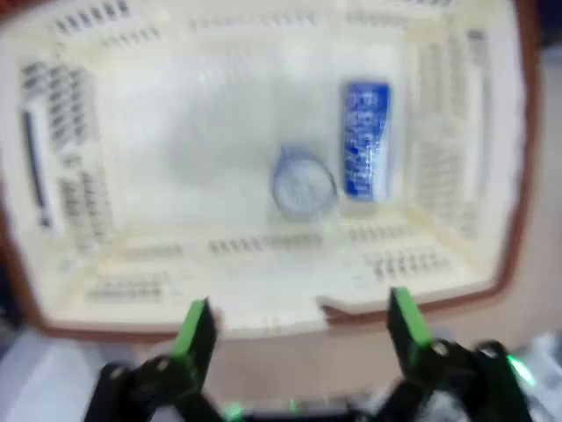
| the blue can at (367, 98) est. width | 5 cm |
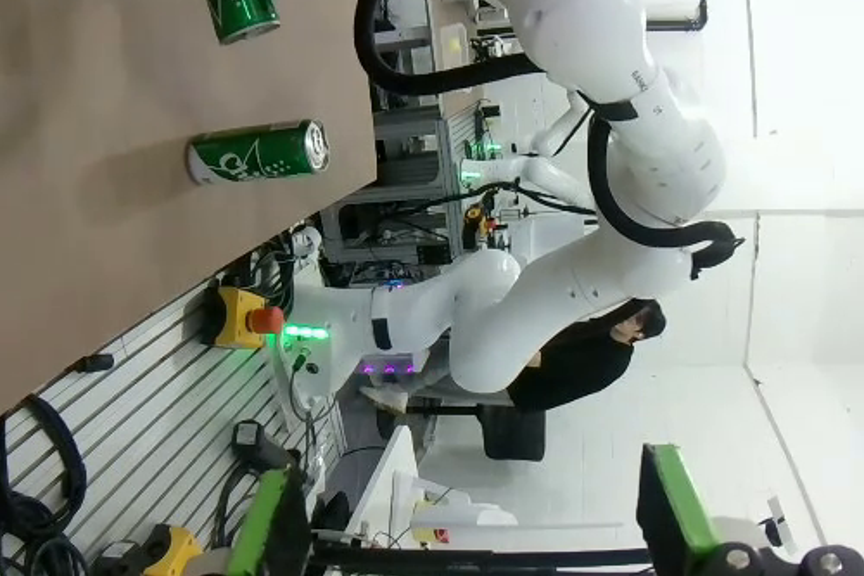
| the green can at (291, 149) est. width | 5 cm |
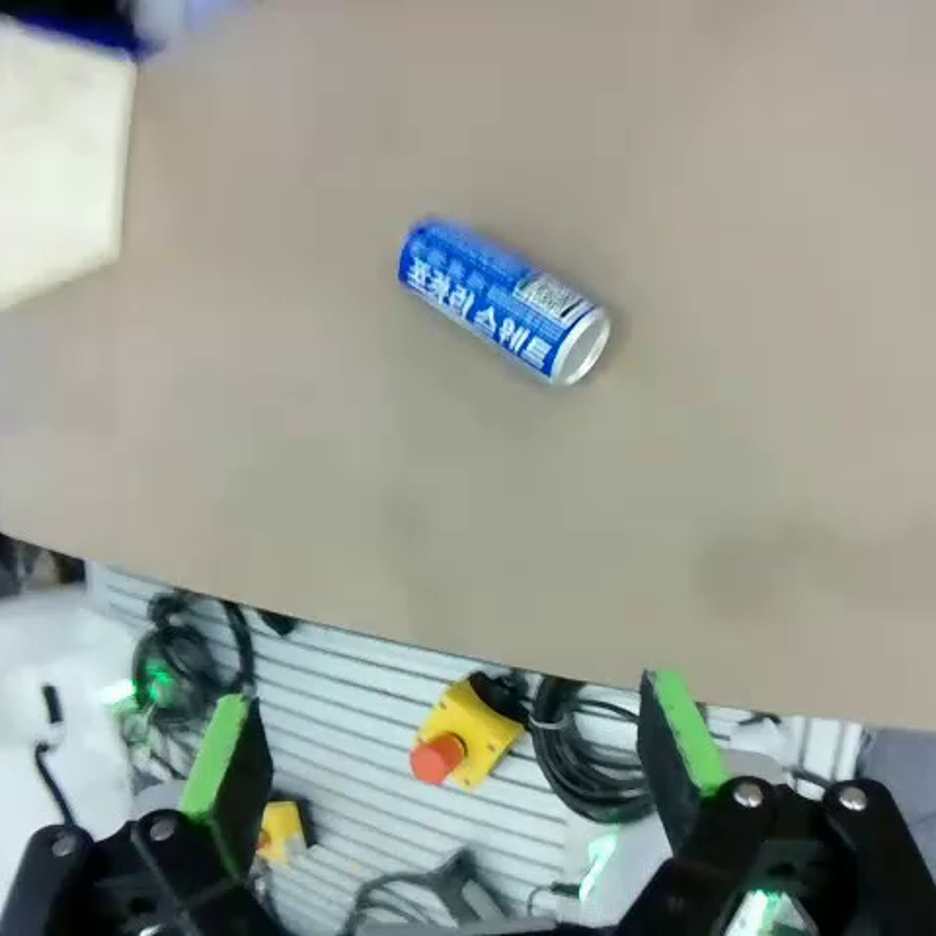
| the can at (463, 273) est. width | 5 cm |
